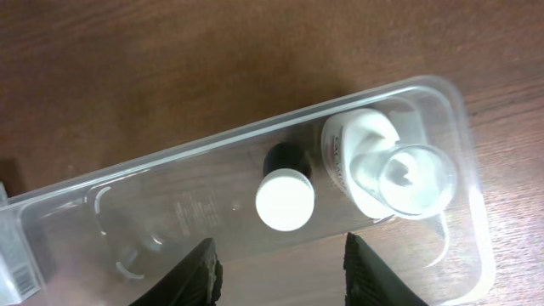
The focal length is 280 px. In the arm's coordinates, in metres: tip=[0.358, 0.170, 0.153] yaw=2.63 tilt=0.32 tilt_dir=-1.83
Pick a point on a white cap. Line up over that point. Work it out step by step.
White cap: at (286, 196)
Spot straight below the gripper: (278, 203)
Error right in the image ≈ 0.005 m
Error up in the image ≈ 0.004 m
Image right, in the arm's axes = (cos(yaw), sin(yaw)) = (cos(2.63), sin(2.63)) = (-0.872, 0.490)
Image up, in the arm's axes = (-sin(yaw), cos(yaw)) = (-0.490, -0.872)
Move = error right * image right + error up * image up = 0.005 * (-0.872, 0.490) + 0.004 * (-0.490, -0.872) = (-0.006, -0.001) m
Target = tip + move = (0.358, 0.170) + (-0.006, -0.001) = (0.352, 0.169) m
Distance to move = sqrt((-0.006)^2 + (-0.001)^2) = 0.006 m
Lined up before moving (within 0.02 m)? 0.006 < 0.02, so yes
